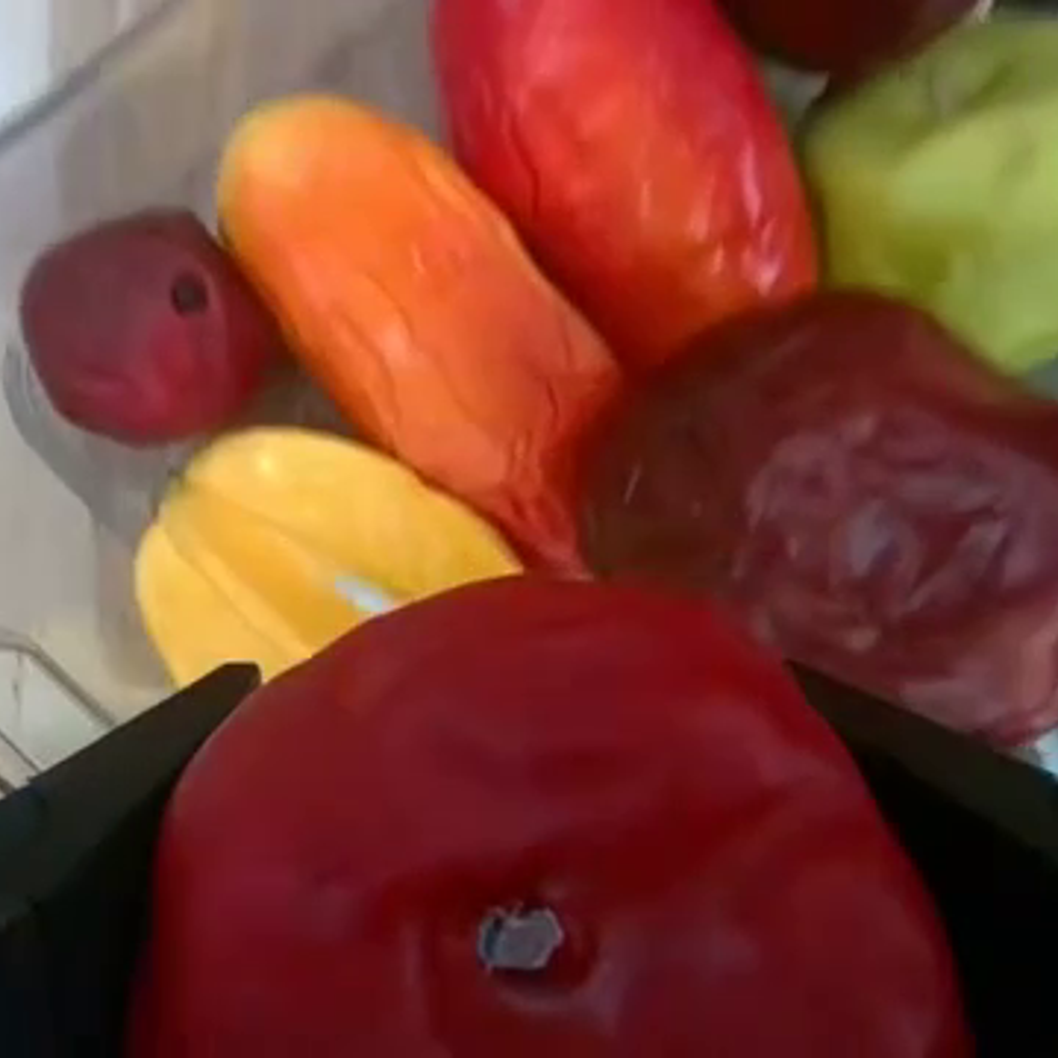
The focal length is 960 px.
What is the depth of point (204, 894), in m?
0.067
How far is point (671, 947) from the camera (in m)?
0.063
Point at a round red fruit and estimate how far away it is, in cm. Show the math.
Position in the image: (515, 768)
Opposite edges: (166, 818), (883, 818)
Size in the image = 883 - 166 = 717 px
Real size ≈ 5.4 cm
Depth = focal length * real size / size in the image = 960 * 5.4 / 717 = 7.2 cm
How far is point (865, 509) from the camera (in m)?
0.143
